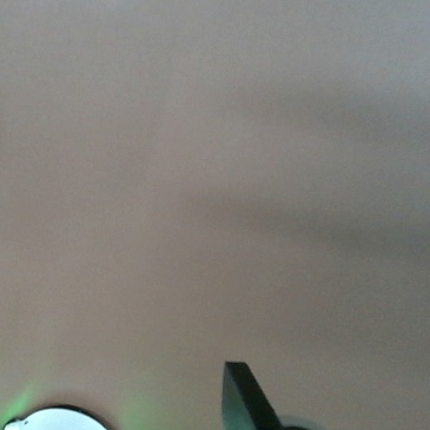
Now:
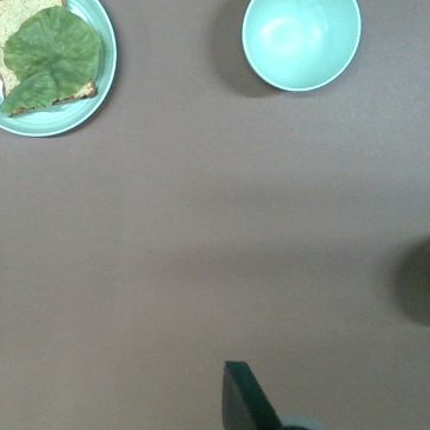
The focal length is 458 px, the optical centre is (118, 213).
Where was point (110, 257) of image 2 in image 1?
[138, 153]
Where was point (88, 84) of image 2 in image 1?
out of view
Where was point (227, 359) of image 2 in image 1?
[260, 308]
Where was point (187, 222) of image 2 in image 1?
[255, 125]
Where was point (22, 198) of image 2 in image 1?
[34, 50]
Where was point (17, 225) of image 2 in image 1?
[22, 87]
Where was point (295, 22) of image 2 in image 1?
out of view
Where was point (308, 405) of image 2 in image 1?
[343, 379]
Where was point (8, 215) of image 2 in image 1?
[13, 70]
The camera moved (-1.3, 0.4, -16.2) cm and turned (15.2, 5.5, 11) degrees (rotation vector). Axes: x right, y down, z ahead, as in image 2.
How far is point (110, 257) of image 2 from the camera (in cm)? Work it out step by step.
Match in image 1: (138, 153)
Lens distortion: small
With the camera's turn undone = (138, 153) rotated by (-15.2, -5.5, -11) degrees = (94, 276)
Disparity in y = 276 - 257 = 19 px
Pixels from centre = 276 - 213 = 63 px
Depth = (focal length × move down - pixels from centre × move ahead) / disparity = (458 × 0.4 - 63 × (-16.2)) / 19 = (183.2 - (-1020.6)) / 19 = 1203.8 / 19 = 63.4 cm
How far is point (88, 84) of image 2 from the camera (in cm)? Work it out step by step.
Match in image 1: out of view, so can't triangulate
Estimated depth ≈ 56.3 cm
